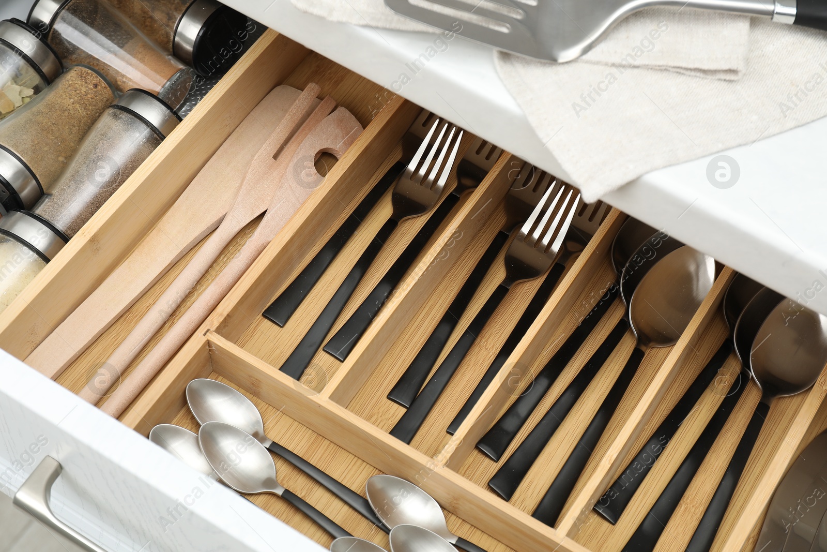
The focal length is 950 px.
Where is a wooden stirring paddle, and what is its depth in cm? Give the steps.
Position in the image: (217, 241)
Endpoints: (93, 402), (319, 89)
Apparent size = √((319 − 93)² + (402 − 89)²) = 386 px
Real size ≈ 24.0 cm
Depth = focal length × real size ÷ apparent size = 950 × 24.0 ÷ 386 = 59.1 cm
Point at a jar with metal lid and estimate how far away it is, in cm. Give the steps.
Position in the image: (107, 159)
Endpoints: (51, 223), (159, 99)
Apparent size = √((159 − 51)² + (223 − 99)²) = 164 px
Real size ≈ 10.1 cm
Depth = focal length × real size ÷ apparent size = 950 × 10.1 ÷ 164 = 58.5 cm
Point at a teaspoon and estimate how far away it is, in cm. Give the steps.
Position in the image: (251, 468)
Endpoints: (198, 430), (341, 536)
Apparent size = √((341 − 198)² + (536 − 430)²) = 178 px
Real size ≈ 10.1 cm
Depth = focal length × real size ÷ apparent size = 950 × 10.1 ÷ 178 = 53.9 cm
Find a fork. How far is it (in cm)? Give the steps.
Position in the image: (403, 206)
Endpoints: (289, 375), (456, 127)
Apparent size = √((456 − 289)² + (375 − 127)²) = 299 px
Real size ≈ 19.3 cm
Depth = focal length × real size ÷ apparent size = 950 × 19.3 ÷ 299 = 61.3 cm
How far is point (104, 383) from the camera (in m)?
0.55
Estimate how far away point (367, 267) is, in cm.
60.7
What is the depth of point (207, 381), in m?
0.56
